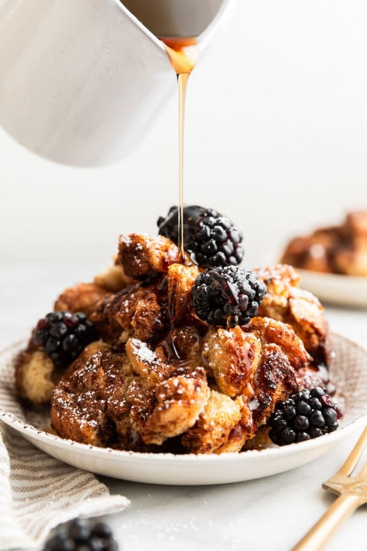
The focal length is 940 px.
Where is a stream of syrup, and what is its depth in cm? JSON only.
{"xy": [183, 71], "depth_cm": 35.8}
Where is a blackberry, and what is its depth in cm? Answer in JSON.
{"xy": [204, 235], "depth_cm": 36.8}
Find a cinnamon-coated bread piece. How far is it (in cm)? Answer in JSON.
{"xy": [145, 254], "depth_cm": 36.6}
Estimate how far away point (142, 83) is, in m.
0.358
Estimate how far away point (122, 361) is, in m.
0.358
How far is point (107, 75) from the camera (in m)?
0.353
